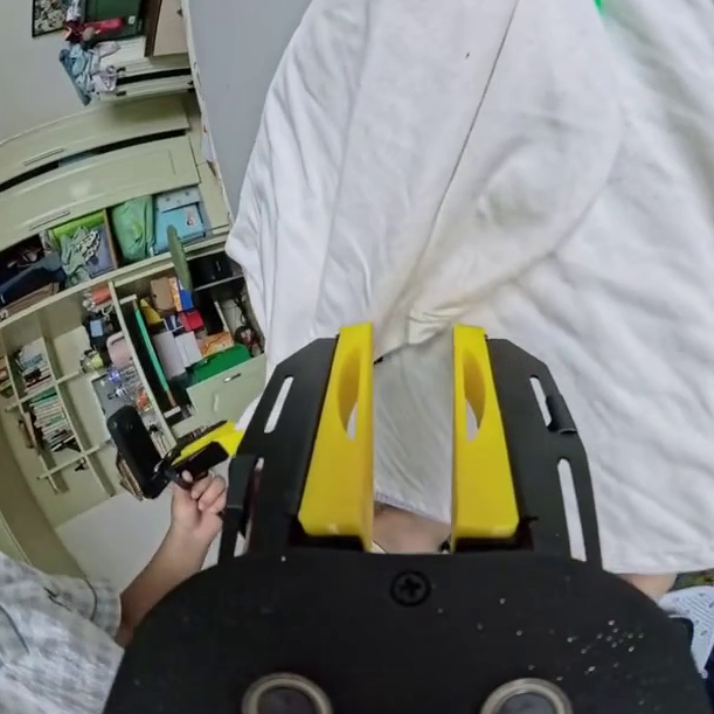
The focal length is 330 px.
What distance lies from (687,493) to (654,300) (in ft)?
0.401

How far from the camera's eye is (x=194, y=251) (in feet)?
6.683

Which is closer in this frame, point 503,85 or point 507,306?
point 503,85

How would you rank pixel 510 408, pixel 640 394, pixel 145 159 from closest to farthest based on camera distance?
pixel 510 408, pixel 640 394, pixel 145 159

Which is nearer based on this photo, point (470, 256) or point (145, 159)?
point (470, 256)

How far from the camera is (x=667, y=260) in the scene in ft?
0.269

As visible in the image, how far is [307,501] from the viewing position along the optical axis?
68mm

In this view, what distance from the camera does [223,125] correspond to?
462 mm

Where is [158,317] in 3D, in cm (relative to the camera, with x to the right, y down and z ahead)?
(-147.5, -27.0, 222.6)

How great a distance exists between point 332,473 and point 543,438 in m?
0.052

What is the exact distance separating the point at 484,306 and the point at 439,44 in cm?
12.7

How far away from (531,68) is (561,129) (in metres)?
0.025

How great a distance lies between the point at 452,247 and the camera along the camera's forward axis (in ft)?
0.498

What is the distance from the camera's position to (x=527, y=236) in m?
0.118

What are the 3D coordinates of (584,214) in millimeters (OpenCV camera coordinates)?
(83, -53, 96)

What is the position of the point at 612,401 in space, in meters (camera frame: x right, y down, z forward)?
(0.121, 0.023, 0.125)

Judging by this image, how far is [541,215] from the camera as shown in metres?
0.108

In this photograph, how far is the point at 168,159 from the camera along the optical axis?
1.966 meters

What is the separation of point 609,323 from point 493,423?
0.085 m

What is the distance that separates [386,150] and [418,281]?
2.85 inches

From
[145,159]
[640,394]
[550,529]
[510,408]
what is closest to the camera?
[550,529]

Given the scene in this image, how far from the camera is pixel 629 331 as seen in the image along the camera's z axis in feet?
0.348

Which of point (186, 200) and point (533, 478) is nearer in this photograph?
point (533, 478)
